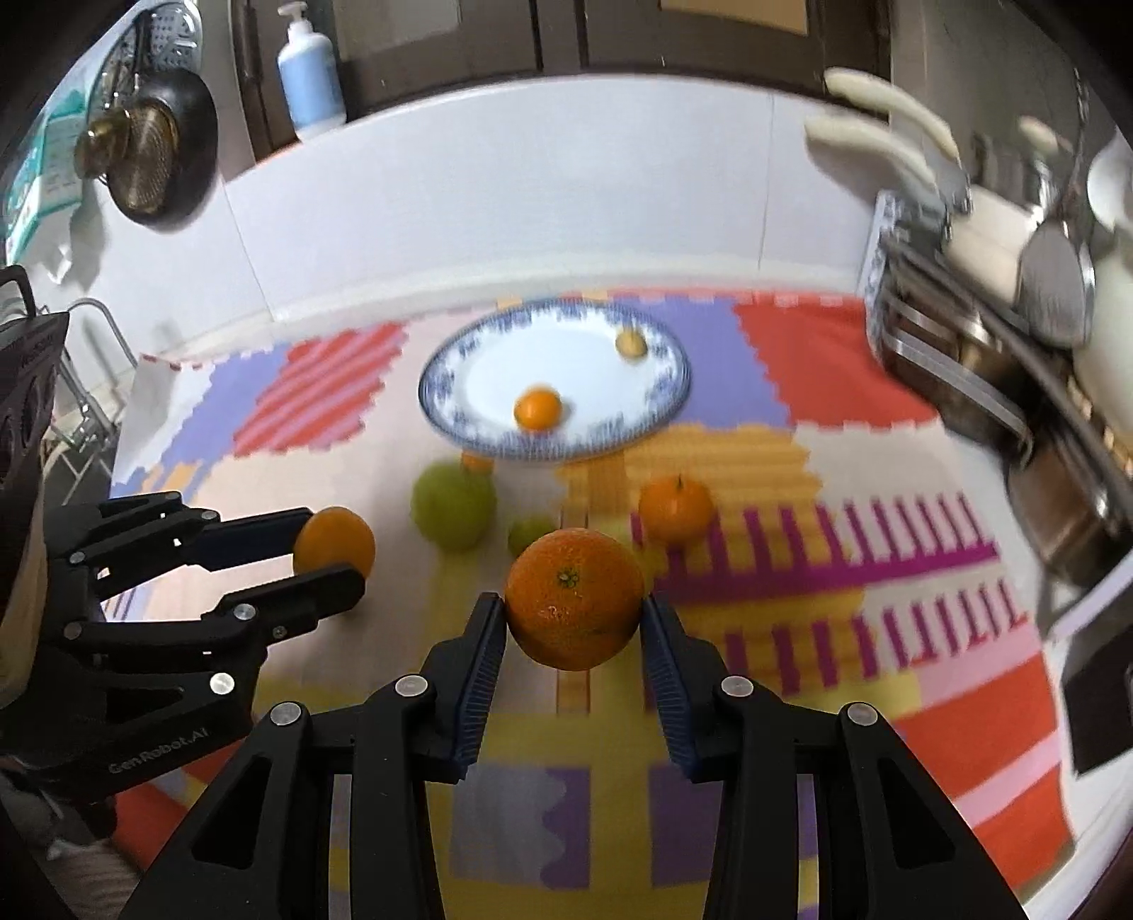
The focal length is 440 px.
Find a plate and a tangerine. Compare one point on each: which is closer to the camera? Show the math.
Plate: pixel (544, 343), depth ≈ 38.5 cm
Tangerine: pixel (576, 586), depth ≈ 11.3 cm
Depths: 11.3 < 38.5
Closer to the camera: tangerine
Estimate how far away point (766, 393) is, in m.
0.326
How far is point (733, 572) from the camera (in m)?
0.227
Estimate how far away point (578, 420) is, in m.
0.308
